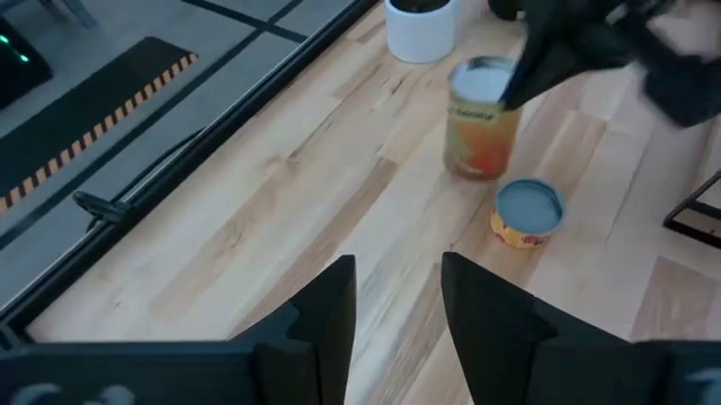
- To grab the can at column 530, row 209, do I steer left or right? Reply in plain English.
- The answer is right.
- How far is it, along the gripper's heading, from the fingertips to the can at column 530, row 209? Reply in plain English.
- 9.2 inches from the fingertips.
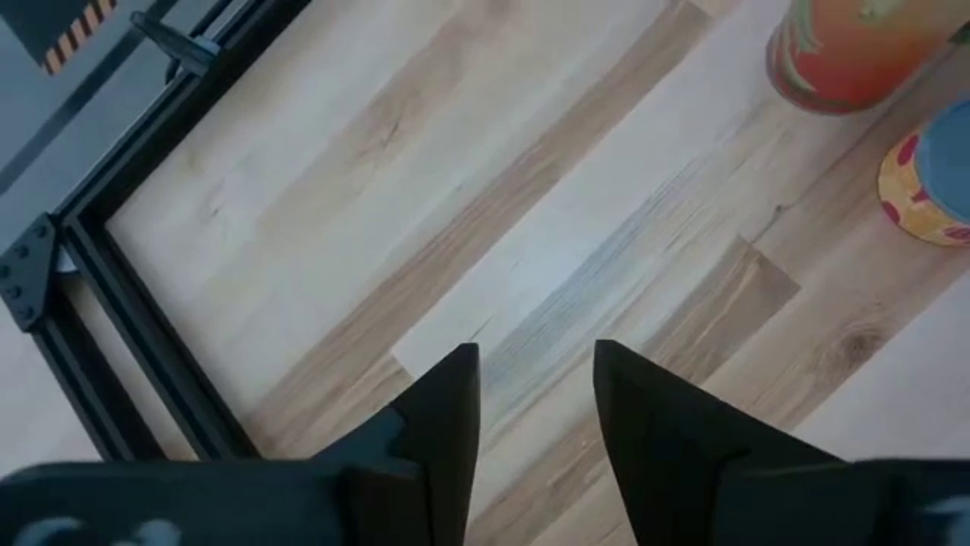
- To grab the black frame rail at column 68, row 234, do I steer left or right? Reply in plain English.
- The answer is left.
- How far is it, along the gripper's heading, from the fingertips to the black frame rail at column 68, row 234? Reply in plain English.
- 9.3 inches from the fingertips.
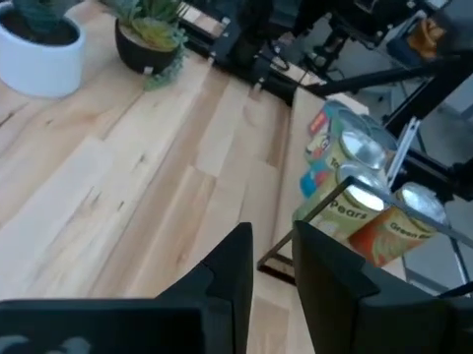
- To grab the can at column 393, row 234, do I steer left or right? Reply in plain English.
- The answer is right.
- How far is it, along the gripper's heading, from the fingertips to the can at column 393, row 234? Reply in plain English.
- 9.4 inches from the fingertips.
